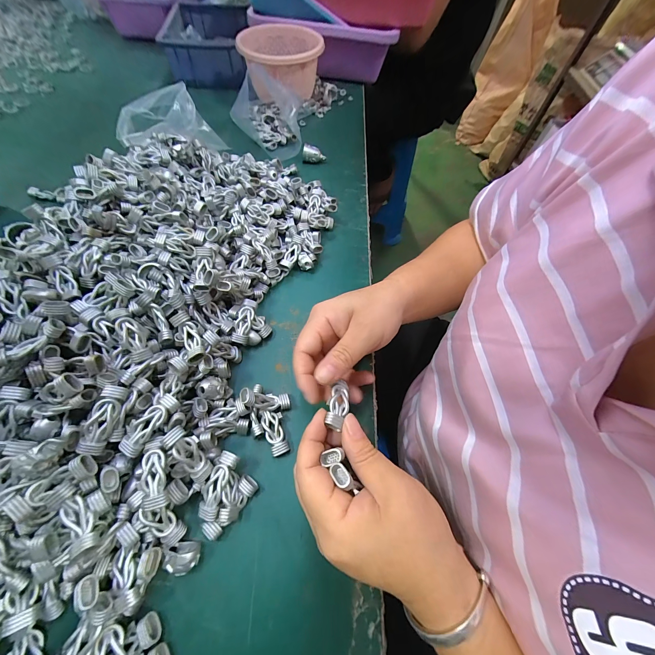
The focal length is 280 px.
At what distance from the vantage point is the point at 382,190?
1.103 metres

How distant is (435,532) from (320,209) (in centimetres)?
35.2

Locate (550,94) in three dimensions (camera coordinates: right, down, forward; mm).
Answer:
(892, -935, 1110)

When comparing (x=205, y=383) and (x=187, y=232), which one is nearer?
(x=205, y=383)

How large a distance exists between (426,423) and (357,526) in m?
0.132

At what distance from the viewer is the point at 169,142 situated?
1.217 feet

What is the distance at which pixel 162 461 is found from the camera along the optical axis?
19.5 centimetres

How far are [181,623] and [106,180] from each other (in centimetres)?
38.5

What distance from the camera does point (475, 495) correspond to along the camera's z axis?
184mm

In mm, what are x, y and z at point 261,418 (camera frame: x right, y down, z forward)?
(-58, 80, 244)

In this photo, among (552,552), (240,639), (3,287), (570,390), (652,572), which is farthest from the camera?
(3,287)

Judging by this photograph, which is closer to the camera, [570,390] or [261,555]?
[570,390]

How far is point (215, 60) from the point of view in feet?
1.742

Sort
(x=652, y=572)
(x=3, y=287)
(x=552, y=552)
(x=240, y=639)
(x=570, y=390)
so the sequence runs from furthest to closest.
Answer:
1. (x=3, y=287)
2. (x=240, y=639)
3. (x=570, y=390)
4. (x=552, y=552)
5. (x=652, y=572)

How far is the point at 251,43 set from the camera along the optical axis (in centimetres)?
49.0

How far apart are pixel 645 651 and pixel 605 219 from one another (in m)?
0.186

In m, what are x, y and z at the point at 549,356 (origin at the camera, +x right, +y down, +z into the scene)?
(0.145, 0.019, 0.181)

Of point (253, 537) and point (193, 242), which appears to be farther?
point (193, 242)

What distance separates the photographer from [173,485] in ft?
0.655

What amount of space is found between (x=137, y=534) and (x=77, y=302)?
0.185 metres

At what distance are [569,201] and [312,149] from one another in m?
0.377

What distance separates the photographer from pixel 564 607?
0.399 ft

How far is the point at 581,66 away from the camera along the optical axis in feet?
3.236
